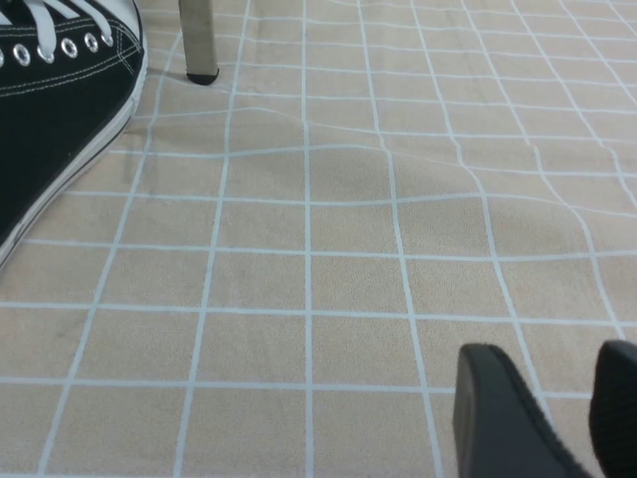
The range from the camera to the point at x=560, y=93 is 46.1 centimeters.
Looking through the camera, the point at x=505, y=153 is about 39.6 centimeters away.
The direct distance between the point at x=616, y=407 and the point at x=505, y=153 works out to 31.0 centimeters.
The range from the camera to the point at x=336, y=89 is 43.8 centimeters.
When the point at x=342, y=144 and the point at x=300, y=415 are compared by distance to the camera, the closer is the point at x=300, y=415.
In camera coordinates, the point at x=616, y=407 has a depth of 10.5 centimeters.
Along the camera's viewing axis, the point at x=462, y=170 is 37.0 centimeters out.
